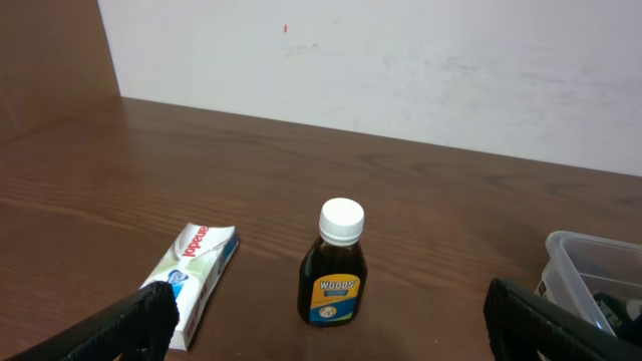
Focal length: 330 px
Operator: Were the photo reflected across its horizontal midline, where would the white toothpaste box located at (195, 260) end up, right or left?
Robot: left
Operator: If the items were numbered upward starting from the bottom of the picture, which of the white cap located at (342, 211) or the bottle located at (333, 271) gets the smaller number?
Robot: the bottle
